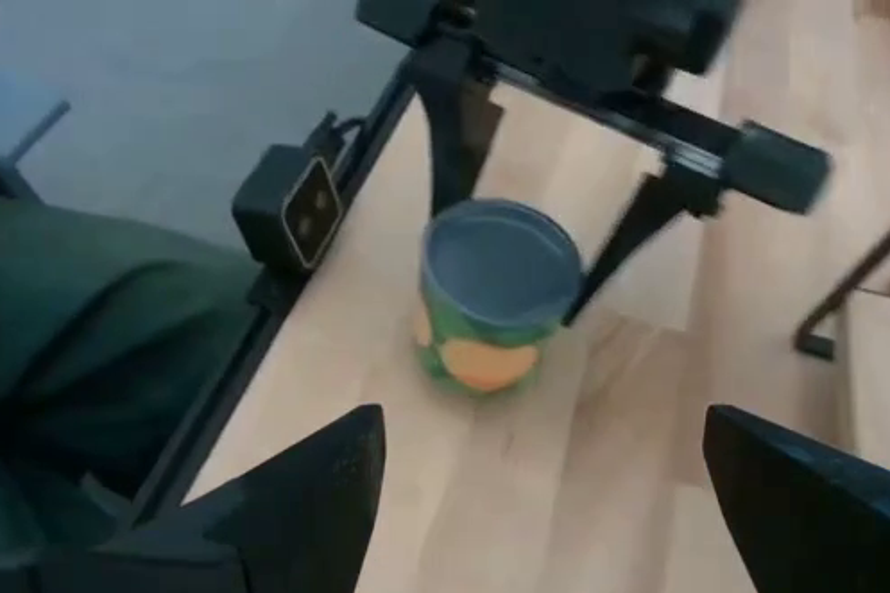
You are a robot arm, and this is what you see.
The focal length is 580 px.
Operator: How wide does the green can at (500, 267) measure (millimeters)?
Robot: 56 millimeters.
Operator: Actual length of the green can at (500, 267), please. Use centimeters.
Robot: 8.2 centimeters.
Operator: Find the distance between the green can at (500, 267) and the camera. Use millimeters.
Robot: 229 millimeters.
